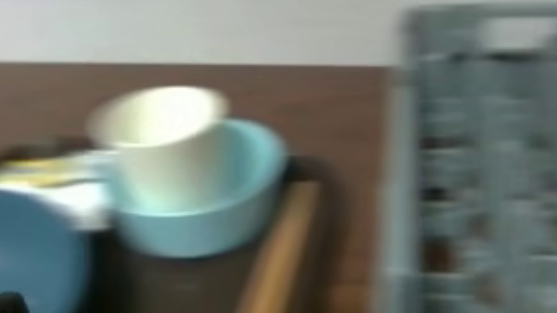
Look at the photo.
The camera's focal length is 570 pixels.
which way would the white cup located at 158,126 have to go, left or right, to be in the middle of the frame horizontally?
right
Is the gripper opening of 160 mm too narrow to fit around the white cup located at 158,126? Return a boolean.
false
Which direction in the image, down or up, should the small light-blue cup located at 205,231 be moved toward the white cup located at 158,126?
up
